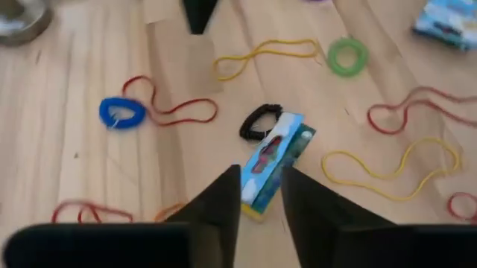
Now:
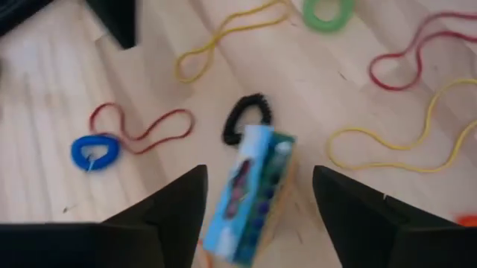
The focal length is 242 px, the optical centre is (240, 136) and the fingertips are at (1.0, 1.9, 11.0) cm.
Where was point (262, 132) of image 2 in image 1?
[295, 119]
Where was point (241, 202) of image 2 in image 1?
[267, 164]
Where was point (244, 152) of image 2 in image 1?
[277, 131]
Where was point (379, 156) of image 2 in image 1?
[361, 179]
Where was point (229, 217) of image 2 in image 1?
[256, 172]
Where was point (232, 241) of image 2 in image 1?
[255, 189]
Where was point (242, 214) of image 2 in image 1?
[266, 172]
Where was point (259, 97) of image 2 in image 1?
[279, 108]
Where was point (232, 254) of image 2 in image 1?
[253, 198]
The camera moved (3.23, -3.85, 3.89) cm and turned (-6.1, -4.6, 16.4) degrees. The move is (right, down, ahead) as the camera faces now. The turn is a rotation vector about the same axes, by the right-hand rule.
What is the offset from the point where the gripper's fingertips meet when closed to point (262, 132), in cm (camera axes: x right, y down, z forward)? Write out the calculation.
Match in image 1: (295, 119)
Lens distortion: small
With the camera's turn undone = (295, 119) rotated by (6.1, 4.6, -16.4) degrees = (306, 74)
Parallax in y = 74 - 132 = -58 px
Pixels from centre = 74 - 136 = -62 px
Depth = (focal length · move down - pixels from centre · move ahead) / parallax = (242 · (-3.85) - (-62) · 3.89) / (-58) = (-931.7 - (-241.18)) / (-58) = -690.52 / (-58) = 11.9 cm
Right of the camera = (x - centre x) · depth / focal length = (262 - 240) · 11.9 / 242 = 1.1 cm
Down from the camera = (y - centre y) · depth / focal length = (132 - 136) · 11.9 / 242 = -0.2 cm
Offset = (right, down, depth) - fingertips = (1.1, -0.2, 11.9) - (1.0, 1.9, 11.0) = (0.1, -2.1, 0.9) cm
Between the fingers? no
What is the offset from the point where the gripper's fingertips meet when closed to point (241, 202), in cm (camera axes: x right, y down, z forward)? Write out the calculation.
Match in image 1: (267, 164)
Lens distortion: small
With the camera's turn undone = (267, 164) rotated by (6.1, 4.6, -16.4) degrees = (290, 127)
Parallax in y = 127 - 202 = -75 px
Pixels from centre = 127 - 136 = -9 px
Depth = (focal length · move down - pixels from centre · move ahead) / parallax = (242 · (-3.85) - (-9) · 3.89) / (-75) = (-931.7 - (-35.01)) / (-75) = -896.69 / (-75) = 12.0 cm
Right of the camera = (x - centre x) · depth / focal length = (241 - 240) · 12.0 / 242 = 0.0 cm
Down from the camera = (y - centre y) · depth / focal length = (202 - 136) · 12.0 / 242 = 3.3 cm
Offset = (right, down, depth) - fingertips = (0.0, 3.3, 12.0) - (1.0, 1.9, 11.0) = (-1.0, 1.4, 1.0) cm
Between the fingers? maybe
